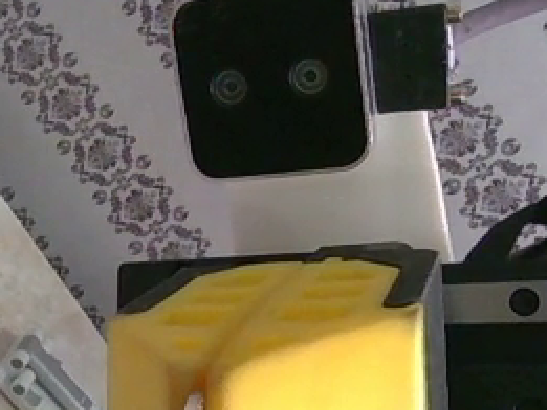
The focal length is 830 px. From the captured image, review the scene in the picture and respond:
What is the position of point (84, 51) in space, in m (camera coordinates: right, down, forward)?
(-0.177, -0.144, 0.765)

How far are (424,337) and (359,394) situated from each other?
15 mm

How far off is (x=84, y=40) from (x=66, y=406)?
1.160 feet

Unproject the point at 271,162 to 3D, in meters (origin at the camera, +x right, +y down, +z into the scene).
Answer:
(-0.001, -0.010, 0.189)

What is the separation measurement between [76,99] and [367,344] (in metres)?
0.696

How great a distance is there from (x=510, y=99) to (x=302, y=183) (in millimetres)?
538

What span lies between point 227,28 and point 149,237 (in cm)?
60.2

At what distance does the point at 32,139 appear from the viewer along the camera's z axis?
0.785m

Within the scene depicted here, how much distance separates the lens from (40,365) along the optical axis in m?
0.571

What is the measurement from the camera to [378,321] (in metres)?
0.120

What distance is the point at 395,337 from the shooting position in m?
0.118

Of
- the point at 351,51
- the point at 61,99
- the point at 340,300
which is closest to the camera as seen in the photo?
the point at 340,300

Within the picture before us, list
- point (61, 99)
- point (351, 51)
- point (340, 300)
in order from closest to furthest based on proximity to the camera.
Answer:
point (340, 300) < point (351, 51) < point (61, 99)

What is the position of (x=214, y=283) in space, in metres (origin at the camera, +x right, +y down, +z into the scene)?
(-0.011, 0.015, 0.155)

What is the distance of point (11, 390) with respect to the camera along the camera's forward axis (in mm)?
551

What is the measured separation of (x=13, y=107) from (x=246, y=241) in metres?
0.641

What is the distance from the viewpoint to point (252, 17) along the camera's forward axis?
0.601 ft

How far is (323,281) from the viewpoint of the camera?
0.484ft

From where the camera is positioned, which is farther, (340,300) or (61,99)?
(61,99)

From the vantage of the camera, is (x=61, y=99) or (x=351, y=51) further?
(x=61, y=99)

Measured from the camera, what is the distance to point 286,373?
0.109 m

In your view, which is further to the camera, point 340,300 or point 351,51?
point 351,51

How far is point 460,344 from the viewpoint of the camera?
18.3 cm
